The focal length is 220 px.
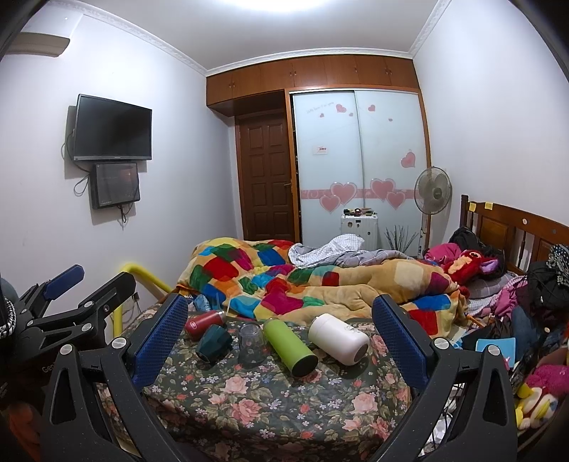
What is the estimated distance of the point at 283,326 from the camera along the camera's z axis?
50.6 centimetres

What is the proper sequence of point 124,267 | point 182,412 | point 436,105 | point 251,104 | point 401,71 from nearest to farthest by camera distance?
point 182,412
point 124,267
point 436,105
point 401,71
point 251,104

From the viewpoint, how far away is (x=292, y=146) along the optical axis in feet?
7.300

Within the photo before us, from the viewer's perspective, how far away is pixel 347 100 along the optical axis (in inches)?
77.31

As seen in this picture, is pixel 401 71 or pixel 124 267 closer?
pixel 124 267

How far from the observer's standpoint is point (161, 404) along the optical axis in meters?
0.321

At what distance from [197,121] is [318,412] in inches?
104.69

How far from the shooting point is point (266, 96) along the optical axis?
2250 mm

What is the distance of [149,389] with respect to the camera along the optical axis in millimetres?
351

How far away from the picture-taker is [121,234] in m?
1.270

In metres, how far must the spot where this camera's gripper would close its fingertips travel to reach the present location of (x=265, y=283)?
0.943

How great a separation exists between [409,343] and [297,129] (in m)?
2.436

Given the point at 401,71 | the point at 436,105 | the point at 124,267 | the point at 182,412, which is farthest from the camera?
the point at 401,71

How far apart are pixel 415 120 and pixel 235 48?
2.108 meters

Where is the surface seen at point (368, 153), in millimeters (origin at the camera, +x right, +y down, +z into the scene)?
(959, -858, 2060)

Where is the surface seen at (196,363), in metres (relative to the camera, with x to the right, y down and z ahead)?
(-0.202, 0.322, 0.457)

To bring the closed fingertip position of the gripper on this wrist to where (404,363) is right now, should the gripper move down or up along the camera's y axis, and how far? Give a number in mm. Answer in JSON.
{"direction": "down", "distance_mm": 21}

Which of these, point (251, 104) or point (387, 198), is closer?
point (387, 198)

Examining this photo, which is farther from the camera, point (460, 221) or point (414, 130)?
point (414, 130)

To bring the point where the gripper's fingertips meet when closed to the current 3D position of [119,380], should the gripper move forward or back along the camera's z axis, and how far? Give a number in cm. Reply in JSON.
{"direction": "back", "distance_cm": 8.1}

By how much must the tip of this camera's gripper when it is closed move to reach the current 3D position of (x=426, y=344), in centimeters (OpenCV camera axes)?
(6.2, 1.0, -6.1)

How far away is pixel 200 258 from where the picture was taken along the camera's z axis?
3.661 ft

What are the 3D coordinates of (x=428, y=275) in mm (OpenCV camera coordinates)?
(604, 164, 716)

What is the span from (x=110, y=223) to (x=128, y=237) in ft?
0.680

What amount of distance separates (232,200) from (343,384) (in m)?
2.992

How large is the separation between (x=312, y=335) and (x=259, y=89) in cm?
253.1

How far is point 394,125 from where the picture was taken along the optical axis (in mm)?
1898
